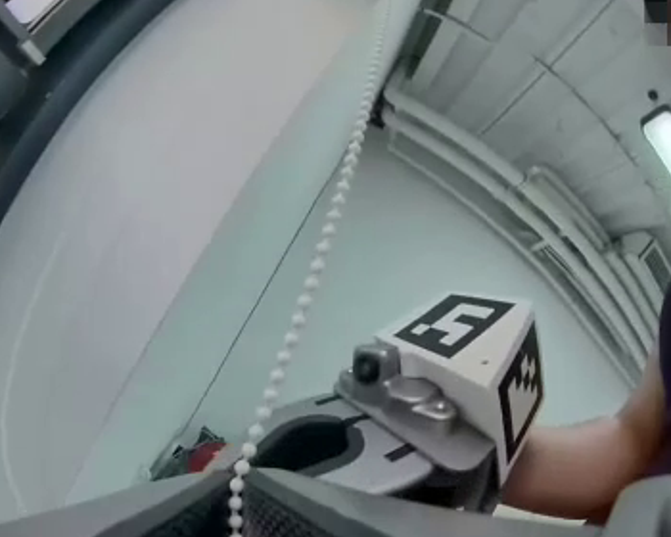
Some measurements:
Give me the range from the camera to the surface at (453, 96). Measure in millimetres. 1869 millimetres
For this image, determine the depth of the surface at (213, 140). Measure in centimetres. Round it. 25 centimetres
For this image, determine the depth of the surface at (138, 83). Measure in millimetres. 246 millimetres
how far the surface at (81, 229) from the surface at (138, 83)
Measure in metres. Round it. 0.17 metres
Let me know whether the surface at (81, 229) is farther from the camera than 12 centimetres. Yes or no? yes
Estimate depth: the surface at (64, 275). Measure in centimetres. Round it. 19 centimetres
